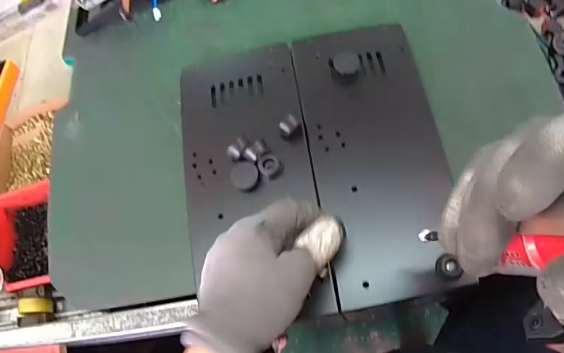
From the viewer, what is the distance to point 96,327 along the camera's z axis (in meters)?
0.414

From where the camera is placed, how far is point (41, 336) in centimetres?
42.2

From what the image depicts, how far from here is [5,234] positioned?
514 mm

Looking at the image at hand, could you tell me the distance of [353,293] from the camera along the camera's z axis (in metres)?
0.369

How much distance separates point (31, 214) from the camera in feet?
1.786

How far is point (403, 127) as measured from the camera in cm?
41.6

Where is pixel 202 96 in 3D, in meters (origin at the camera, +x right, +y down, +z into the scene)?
(-0.085, -0.085, 0.461)

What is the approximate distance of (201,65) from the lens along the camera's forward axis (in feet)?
1.569

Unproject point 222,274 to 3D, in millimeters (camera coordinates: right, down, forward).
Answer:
(-40, 63, 285)

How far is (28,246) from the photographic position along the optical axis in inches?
20.95

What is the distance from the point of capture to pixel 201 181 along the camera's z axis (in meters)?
0.428

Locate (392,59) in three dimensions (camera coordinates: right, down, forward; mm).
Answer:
(111, -123, 440)
